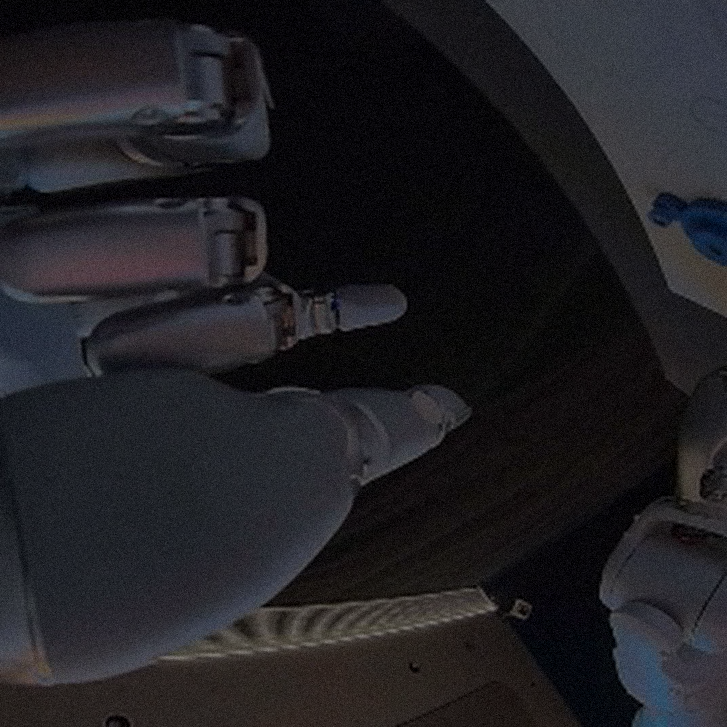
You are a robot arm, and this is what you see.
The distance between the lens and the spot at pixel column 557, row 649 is 7 feet.
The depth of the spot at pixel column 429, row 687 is 5 feet.
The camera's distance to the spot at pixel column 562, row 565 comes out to 8 feet.
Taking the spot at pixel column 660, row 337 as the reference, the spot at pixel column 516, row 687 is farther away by 4 feet.
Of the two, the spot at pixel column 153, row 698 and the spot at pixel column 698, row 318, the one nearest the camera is the spot at pixel column 698, row 318.
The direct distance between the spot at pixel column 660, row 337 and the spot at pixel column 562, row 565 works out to 9 feet.
